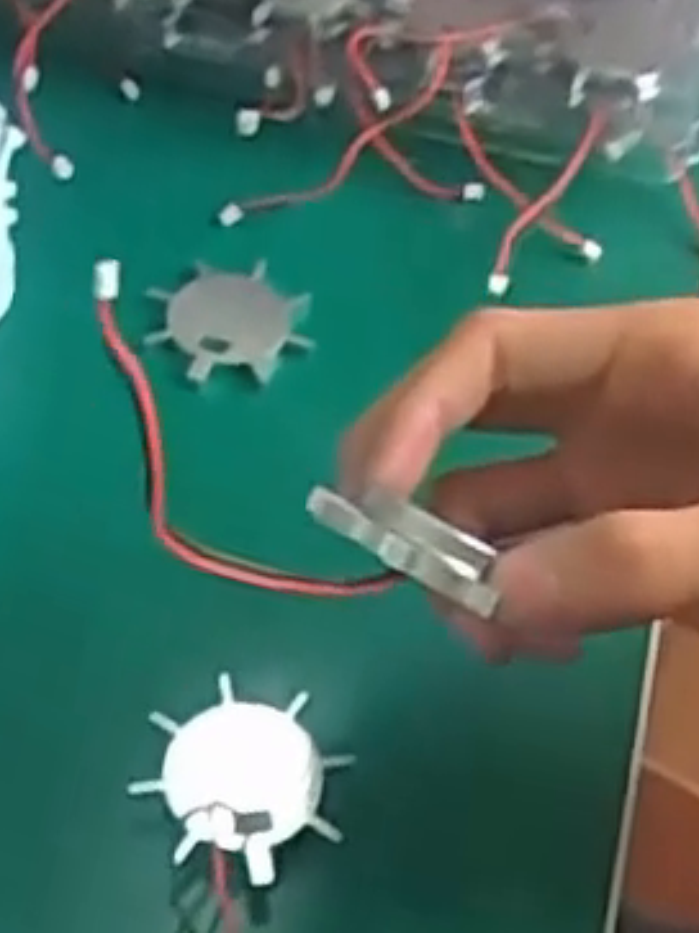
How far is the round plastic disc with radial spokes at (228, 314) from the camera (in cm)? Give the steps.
Edges: (144, 341), (313, 342)
True size ~ 4.6 cm
Size in pixels = sqrt((313 - 144)**2 + (342 - 341)**2) = 169 px
Focal length ~ 1600 px
Depth = focal length * true size / size in pixels = 1600 * 4.6 / 169 = 43.6 cm
